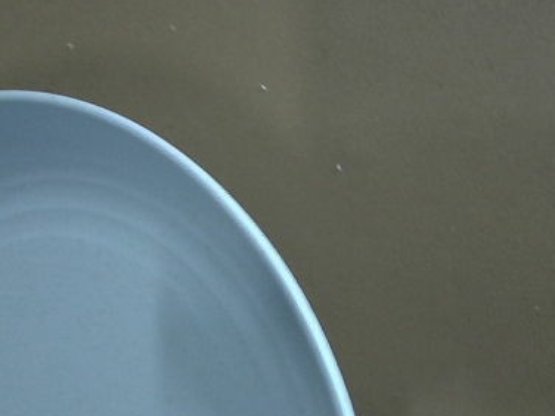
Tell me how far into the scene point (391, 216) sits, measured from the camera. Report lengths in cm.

22.0 cm

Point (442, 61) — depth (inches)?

8.6 in

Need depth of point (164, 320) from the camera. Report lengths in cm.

20.4 cm

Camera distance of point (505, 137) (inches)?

8.4 in

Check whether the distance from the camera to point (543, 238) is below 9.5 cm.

No

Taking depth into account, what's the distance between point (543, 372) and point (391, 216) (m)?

0.066 m

